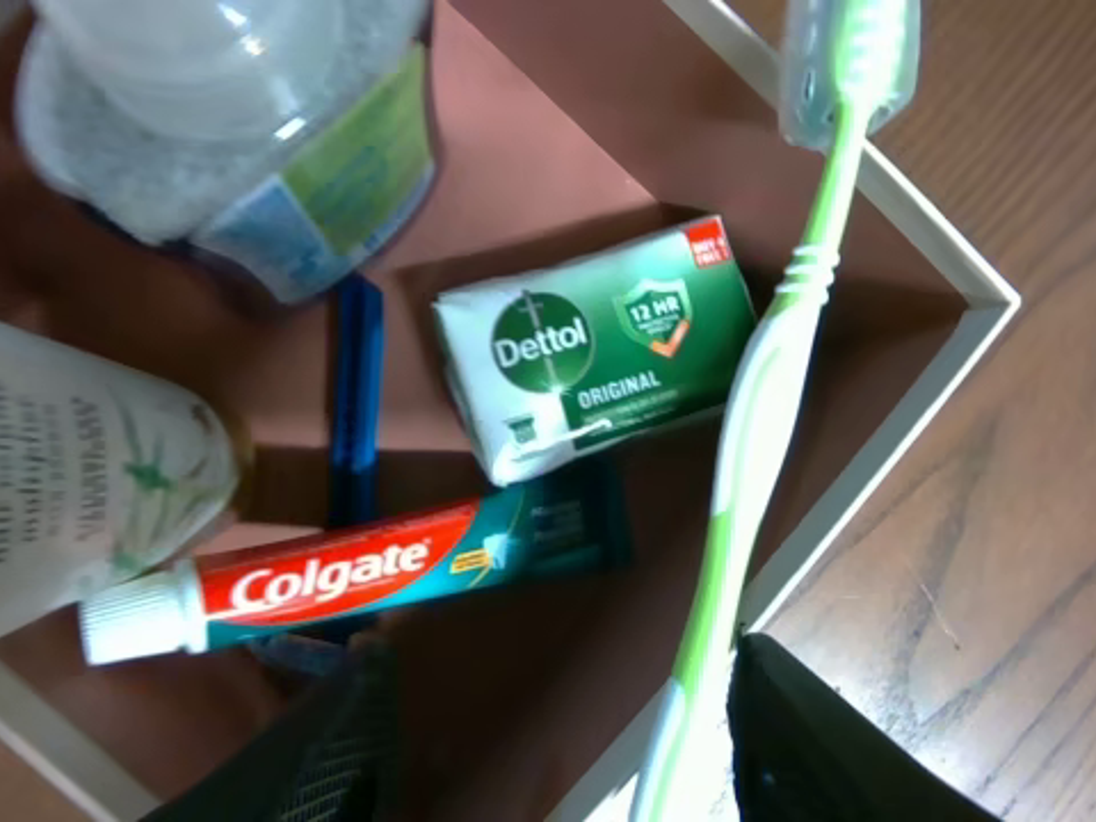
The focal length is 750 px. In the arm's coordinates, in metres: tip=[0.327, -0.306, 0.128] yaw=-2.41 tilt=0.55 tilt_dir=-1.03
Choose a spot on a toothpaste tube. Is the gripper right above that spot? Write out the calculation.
Toothpaste tube: pixel (535, 533)
Spot straight below the gripper: (502, 567)
Offset right in the image ≈ 0.009 m
Offset up in the image ≈ 0.009 m
Image right, in the arm's axes = (cos(yaw), sin(yaw)) = (cos(-2.41), sin(-2.41)) = (-0.744, -0.668)
Image up, in the arm's axes = (-sin(yaw), cos(yaw)) = (0.668, -0.744)
Move = offset right · image right + offset up · image up = 0.009 · (-0.744, -0.668) + 0.009 · (0.668, -0.744) = (-0.001, -0.013) m
Goal = tip + move = (0.327, -0.306) + (-0.001, -0.013) = (0.326, -0.319) m
Distance to move = √((-0.001)² + (-0.013)²) = 0.013 m
Lined up (within 0.02 m)? 0.013 < 0.02, so yes
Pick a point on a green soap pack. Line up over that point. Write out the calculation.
Green soap pack: pixel (592, 343)
Spot straight below the gripper: (502, 567)
Offset right in the image ≈ 0.024 m
Offset up in the image ≈ 0.061 m
Image right, in the arm's axes = (cos(yaw), sin(yaw)) = (cos(-2.41), sin(-2.41)) = (-0.744, -0.668)
Image up, in the arm's axes = (-sin(yaw), cos(yaw)) = (0.668, -0.744)
Move = offset right · image right + offset up · image up = 0.024 · (-0.744, -0.668) + 0.061 · (0.668, -0.744) = (0.023, -0.061) m
Goal = tip + move = (0.327, -0.306) + (0.023, -0.061) = (0.350, -0.367) m
Distance to move = √(0.023² + (-0.061)²) = 0.065 m
Lined up before moving (within 0.02 m)? 0.065 ≥ 0.02, so no
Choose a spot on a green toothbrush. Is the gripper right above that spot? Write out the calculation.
Green toothbrush: pixel (850, 60)
Spot straight below the gripper: (502, 567)
Offset right in the image ≈ 0.056 m
Offset up in the image ≈ 0.098 m
Image right, in the arm's axes = (cos(yaw), sin(yaw)) = (cos(-2.41), sin(-2.41)) = (-0.744, -0.668)
Image up, in the arm's axes = (-sin(yaw), cos(yaw)) = (0.668, -0.744)
Move = offset right · image right + offset up · image up = 0.056 · (-0.744, -0.668) + 0.098 · (0.668, -0.744) = (0.024, -0.110) m
Goal = tip + move = (0.327, -0.306) + (0.024, -0.110) = (0.351, -0.416) m
Distance to move = √(0.024² + (-0.110)²) = 0.113 m
Lined up (within 0.02 m)? 0.113 ≥ 0.02, so no
